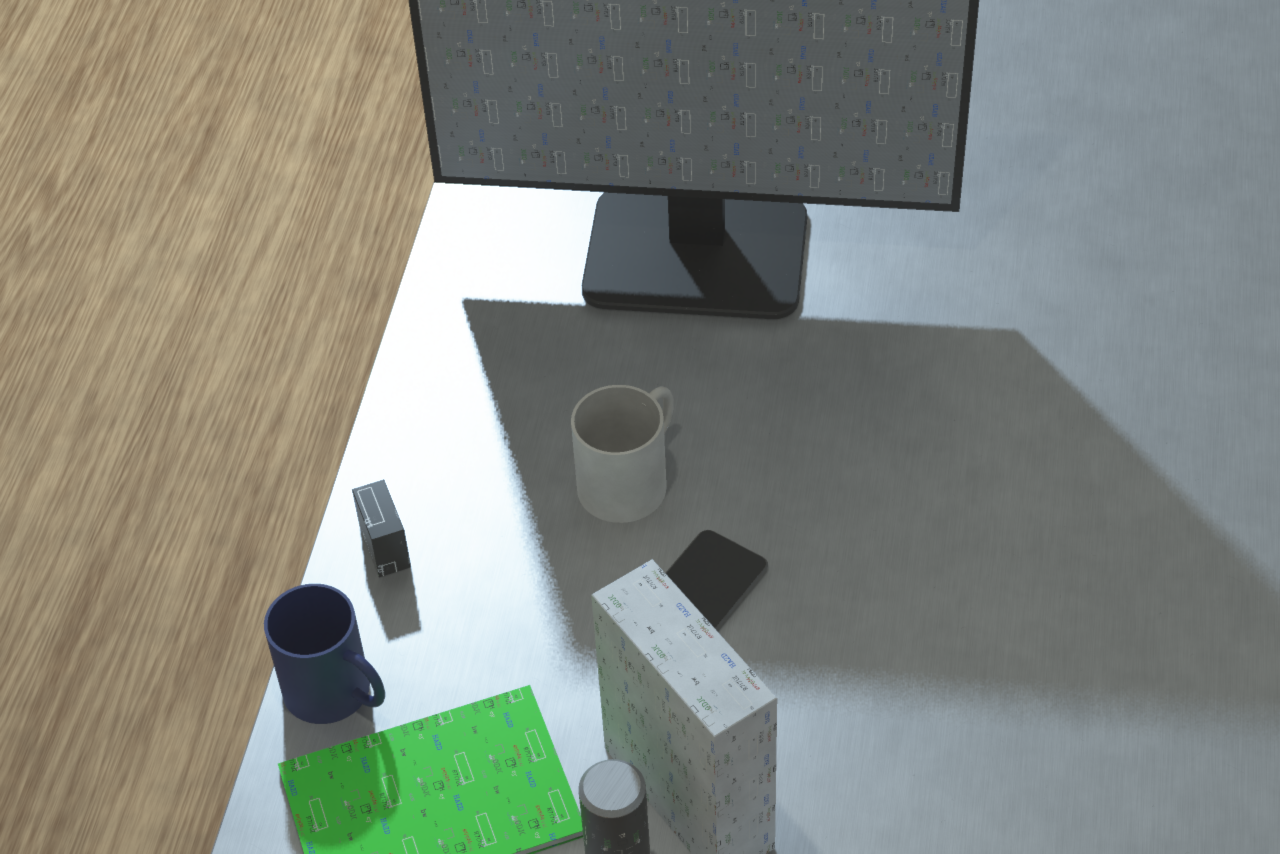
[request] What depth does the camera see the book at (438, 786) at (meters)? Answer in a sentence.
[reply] From where the picture was taken, the book at (438, 786) is about 1.97 m away.
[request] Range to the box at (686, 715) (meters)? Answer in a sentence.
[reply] Relative to the camera, the box at (686, 715) sits at a depth of 1.78 m.
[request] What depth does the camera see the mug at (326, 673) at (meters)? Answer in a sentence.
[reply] The distance between the lens and the mug at (326, 673) is 1.98 m.
